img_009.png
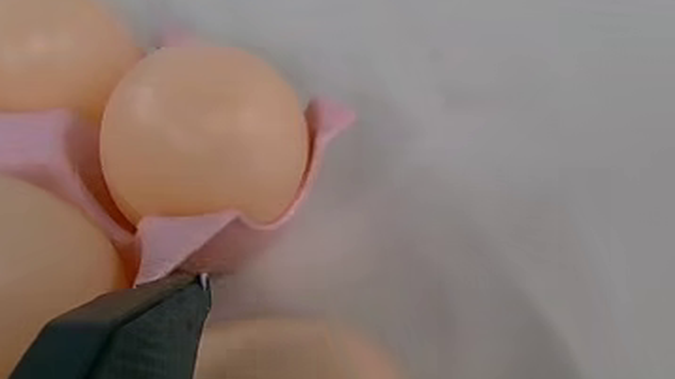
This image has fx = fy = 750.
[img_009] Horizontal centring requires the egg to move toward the right.
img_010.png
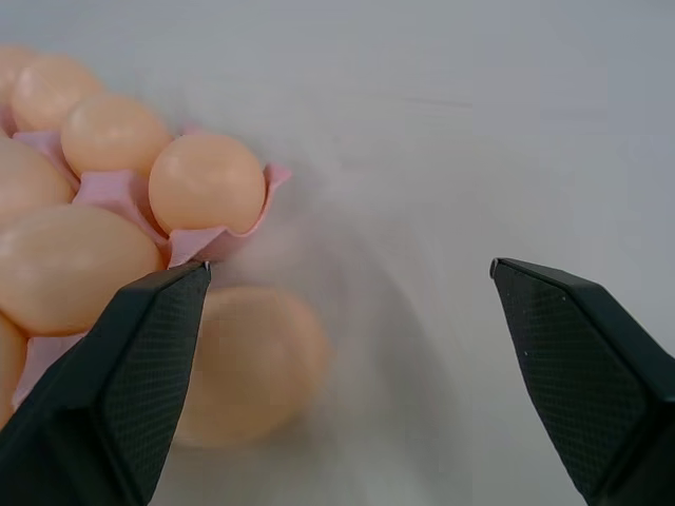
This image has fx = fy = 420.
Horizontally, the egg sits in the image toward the left.
